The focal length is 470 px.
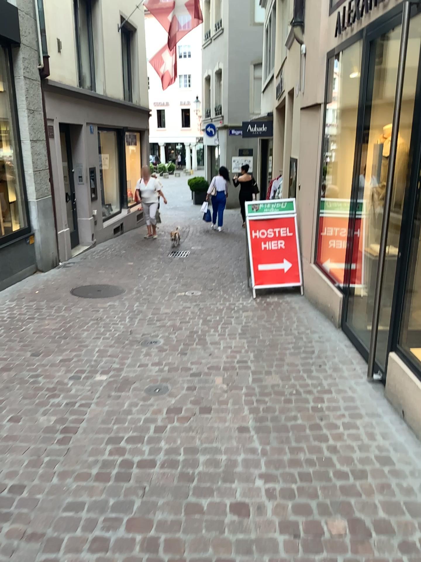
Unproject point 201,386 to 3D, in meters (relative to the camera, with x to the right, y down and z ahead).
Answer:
(-0.06, 0.80, 3.37)

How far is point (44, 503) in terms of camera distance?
87.8 inches

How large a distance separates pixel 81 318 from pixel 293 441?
288cm

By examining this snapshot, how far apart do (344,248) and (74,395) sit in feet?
8.44

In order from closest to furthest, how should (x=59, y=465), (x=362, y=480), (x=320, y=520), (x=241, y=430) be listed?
(x=320, y=520), (x=362, y=480), (x=59, y=465), (x=241, y=430)

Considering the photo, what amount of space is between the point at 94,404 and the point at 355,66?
3.30 meters

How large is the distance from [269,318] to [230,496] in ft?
8.54

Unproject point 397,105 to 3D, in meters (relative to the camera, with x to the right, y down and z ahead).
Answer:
(1.14, -1.03, 2.86)

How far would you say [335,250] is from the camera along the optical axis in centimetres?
438

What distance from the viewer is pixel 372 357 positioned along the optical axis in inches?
131

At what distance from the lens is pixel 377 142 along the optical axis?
10.3 feet

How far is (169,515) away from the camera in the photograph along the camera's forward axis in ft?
6.99

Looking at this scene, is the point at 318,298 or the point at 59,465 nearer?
the point at 59,465

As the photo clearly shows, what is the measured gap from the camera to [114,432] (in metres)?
2.82

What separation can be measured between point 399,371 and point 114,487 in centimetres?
186

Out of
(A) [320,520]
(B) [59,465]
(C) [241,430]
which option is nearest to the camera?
(A) [320,520]

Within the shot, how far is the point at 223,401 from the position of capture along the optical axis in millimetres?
3145

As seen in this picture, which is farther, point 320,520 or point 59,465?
point 59,465

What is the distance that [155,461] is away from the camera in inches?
99.6

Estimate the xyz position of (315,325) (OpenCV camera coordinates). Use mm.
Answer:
(1016, 479, 4484)

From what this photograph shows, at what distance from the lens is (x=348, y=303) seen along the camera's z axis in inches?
168

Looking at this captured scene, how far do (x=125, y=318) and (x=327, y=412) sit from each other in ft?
8.30

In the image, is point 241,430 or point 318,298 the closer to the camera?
point 241,430
